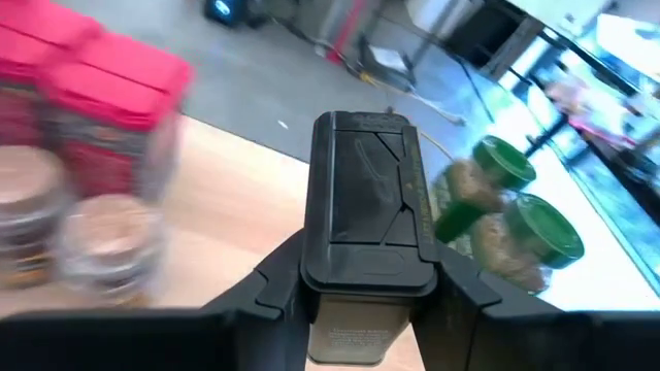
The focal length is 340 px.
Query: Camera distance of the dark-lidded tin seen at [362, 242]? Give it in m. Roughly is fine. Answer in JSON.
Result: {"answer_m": 0.08}
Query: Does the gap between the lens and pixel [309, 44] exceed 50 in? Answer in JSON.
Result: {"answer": true}
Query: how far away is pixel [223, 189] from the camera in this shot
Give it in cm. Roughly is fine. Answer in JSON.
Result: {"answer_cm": 24}
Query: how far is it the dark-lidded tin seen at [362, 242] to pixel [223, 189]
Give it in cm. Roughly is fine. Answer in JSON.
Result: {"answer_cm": 19}
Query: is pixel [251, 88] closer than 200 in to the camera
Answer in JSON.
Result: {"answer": true}
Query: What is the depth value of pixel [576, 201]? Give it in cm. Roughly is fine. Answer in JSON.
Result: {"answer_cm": 282}
